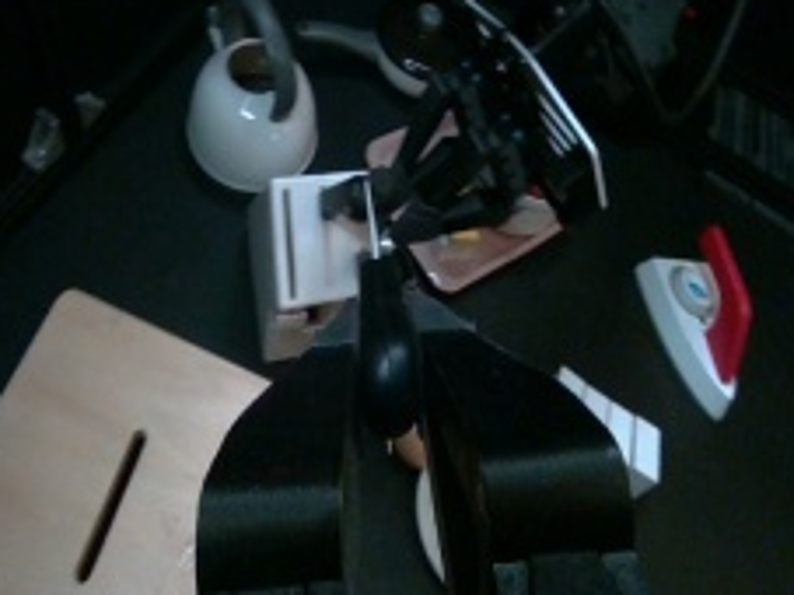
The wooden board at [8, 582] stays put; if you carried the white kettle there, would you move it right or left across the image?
left
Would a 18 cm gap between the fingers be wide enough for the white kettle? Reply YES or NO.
YES.
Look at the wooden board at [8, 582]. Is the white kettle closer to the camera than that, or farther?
farther
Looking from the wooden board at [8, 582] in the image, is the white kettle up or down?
up
